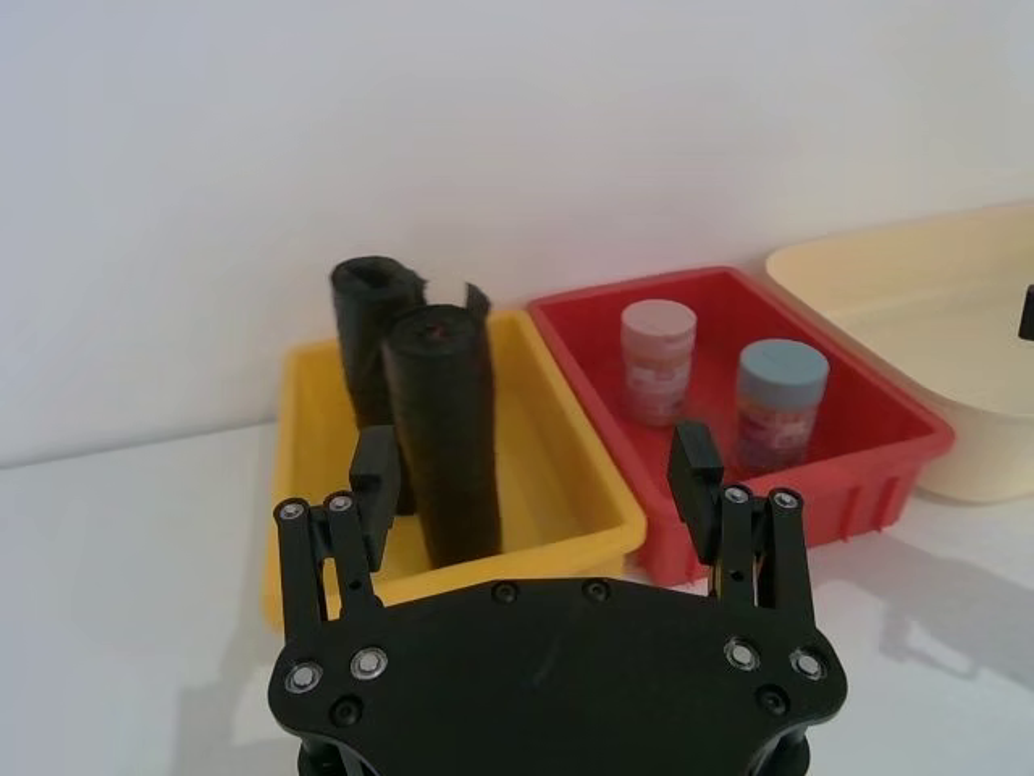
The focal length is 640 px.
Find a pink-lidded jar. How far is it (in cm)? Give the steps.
Pixel: (658, 327)
Opposite edges: (659, 299), (659, 425)
Size in pixels = 425 − 299 = 126 px
True size ≈ 9.1 cm
Distance = focal length × true size ÷ size in pixels = 640 × 9.1 ÷ 126 = 46.2 cm
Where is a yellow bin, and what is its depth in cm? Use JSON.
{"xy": [572, 516], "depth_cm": 38.1}
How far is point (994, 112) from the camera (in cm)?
53.4
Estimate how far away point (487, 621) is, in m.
0.11
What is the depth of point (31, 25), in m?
0.33
